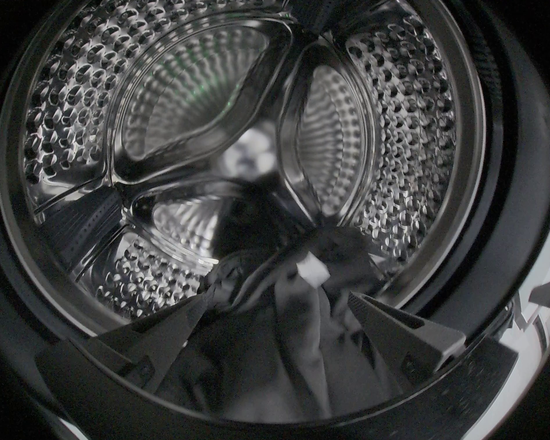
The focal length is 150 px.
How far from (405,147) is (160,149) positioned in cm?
40.2

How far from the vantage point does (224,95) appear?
0.170 meters

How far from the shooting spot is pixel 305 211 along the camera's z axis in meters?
0.287

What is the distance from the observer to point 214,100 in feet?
0.561

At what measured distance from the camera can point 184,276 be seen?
10.30 inches

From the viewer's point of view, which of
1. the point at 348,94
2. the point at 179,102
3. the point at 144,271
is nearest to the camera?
the point at 179,102

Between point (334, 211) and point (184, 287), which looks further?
point (334, 211)

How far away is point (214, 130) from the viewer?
18.3 cm

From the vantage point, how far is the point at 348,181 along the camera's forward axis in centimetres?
31.9

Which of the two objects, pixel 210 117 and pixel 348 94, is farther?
pixel 348 94

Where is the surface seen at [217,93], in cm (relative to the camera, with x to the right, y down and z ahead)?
(-8.2, -18.1, 16.8)

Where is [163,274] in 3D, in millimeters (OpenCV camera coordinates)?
(-204, 100, 228)

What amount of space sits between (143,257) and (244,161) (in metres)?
0.241

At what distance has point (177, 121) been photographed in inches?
6.86

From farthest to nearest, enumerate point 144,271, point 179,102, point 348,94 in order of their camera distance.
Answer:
point 348,94 > point 144,271 > point 179,102

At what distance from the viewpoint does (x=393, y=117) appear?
0.191 meters

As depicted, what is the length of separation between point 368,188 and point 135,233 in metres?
0.479

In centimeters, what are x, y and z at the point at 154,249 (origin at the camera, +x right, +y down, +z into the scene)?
(-23.2, 5.8, 23.8)

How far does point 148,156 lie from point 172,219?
0.118 meters

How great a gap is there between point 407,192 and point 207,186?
33.9 centimetres

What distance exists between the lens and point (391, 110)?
0.187m

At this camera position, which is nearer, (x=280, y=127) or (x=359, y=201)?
(x=280, y=127)
